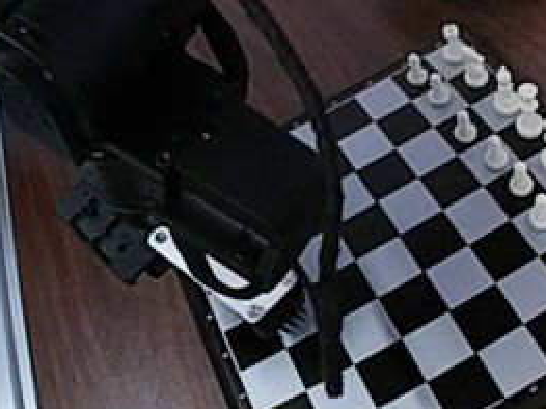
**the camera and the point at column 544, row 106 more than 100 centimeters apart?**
no

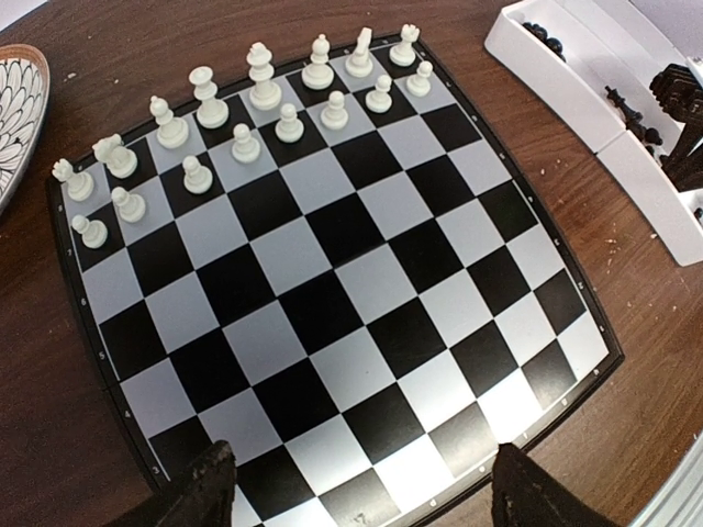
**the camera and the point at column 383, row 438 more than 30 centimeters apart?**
no

